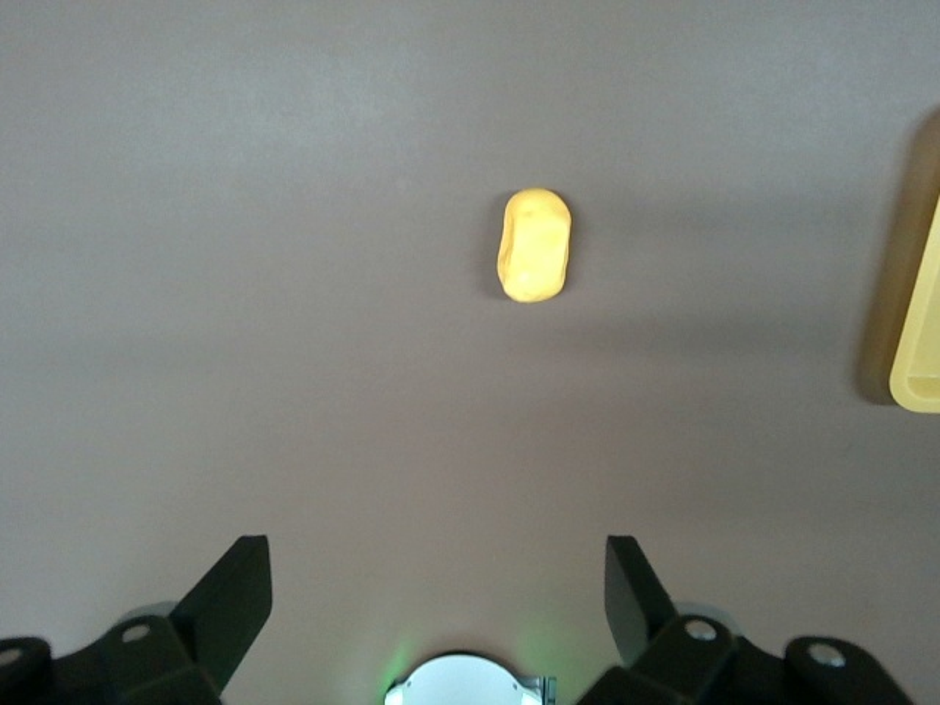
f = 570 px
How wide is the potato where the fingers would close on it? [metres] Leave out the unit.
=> 0.057
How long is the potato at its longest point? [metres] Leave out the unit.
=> 0.094
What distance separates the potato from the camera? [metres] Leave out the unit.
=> 0.455
